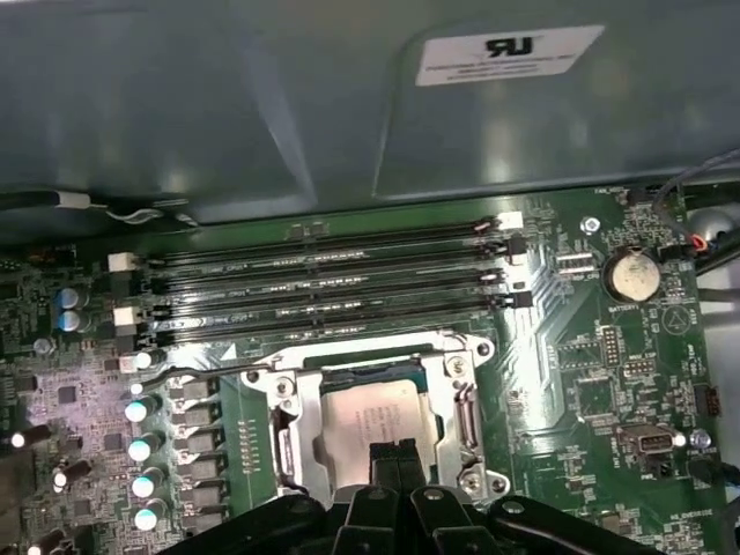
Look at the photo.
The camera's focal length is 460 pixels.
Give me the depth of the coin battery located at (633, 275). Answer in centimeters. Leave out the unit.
18.7
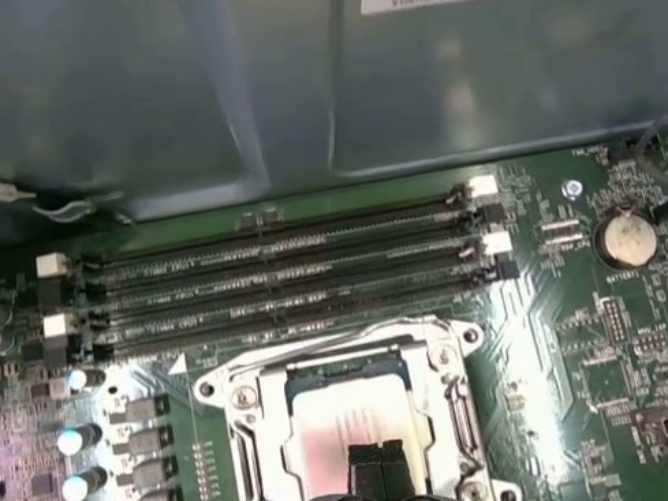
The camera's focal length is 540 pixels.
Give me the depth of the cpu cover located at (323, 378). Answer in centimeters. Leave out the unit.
18.4
